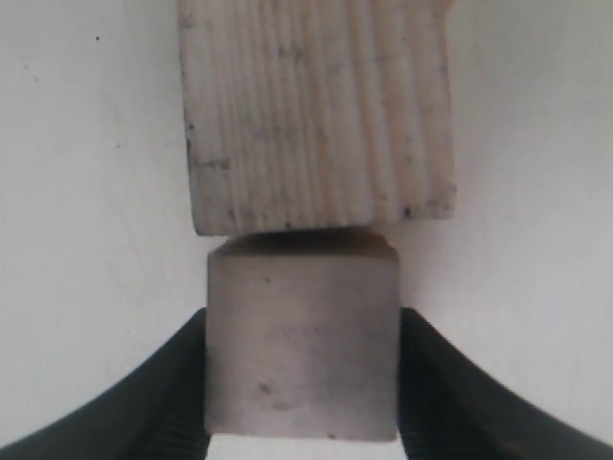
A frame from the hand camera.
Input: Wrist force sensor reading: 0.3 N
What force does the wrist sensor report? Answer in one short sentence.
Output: The wrist sensor reports a force of 0.3 N.
Input: Where along the depth axis is the point at (208,93), counting from the camera?
Output: 0.08 m
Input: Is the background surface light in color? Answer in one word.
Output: Yes
Input: Determine the distance from the point at (95,229) to the smallest cube seen at (302,339).
Output: 0.08 m
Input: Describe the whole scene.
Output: Two brownish blocks that look wooden sit one beyond the other in the view, over a pale, plain surface. The nearer one is between two dark gripper fingers, and the farther one has visible grain and a few dark marks.
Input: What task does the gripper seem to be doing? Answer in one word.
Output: Stacking
Input: how far away is the point at (208,93) from the point at (100,379)
Output: 0.10 m
Input: The smallest cube seen at (302,339) is how far from the camera?
Output: 0.09 m
